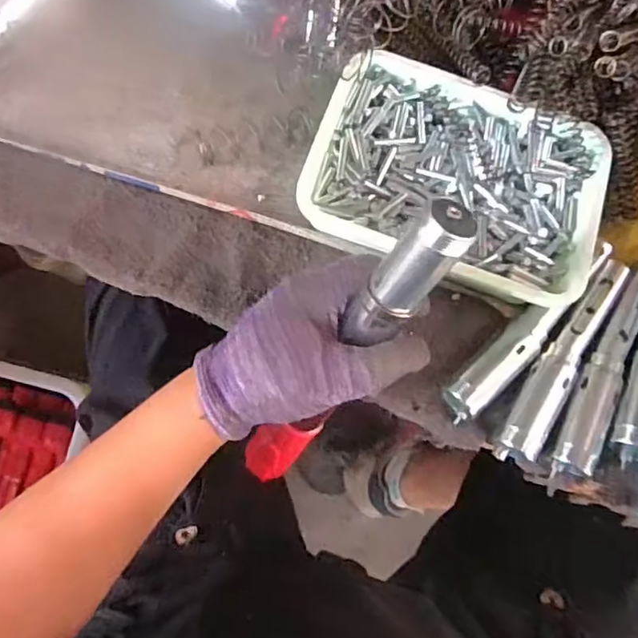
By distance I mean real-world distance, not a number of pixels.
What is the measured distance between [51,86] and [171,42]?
0.292 feet

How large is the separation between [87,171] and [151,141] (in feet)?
0.151

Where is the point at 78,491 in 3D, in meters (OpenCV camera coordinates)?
(-0.127, 0.089, 0.312)

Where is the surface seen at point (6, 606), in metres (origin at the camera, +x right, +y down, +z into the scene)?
(-0.153, 0.138, 0.294)

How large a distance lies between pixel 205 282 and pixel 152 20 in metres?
0.194

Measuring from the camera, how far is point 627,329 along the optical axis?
0.378 m

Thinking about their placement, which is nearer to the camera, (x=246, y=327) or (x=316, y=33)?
(x=246, y=327)

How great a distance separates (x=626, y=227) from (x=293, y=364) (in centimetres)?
25.4

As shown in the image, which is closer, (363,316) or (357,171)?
(363,316)

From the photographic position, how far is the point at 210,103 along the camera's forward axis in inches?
14.97

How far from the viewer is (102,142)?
0.370m

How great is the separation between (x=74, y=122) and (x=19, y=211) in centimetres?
7.1

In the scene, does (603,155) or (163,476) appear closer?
(163,476)

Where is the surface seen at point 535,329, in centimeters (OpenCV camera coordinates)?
(12.9, 0.4, 36.7)

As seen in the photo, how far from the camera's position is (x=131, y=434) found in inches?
12.70

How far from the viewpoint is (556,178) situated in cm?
37.2

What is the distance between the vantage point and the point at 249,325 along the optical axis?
315 mm

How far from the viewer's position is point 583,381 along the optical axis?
368 millimetres

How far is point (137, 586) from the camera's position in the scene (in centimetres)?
45.2

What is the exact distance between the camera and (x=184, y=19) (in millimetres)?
381
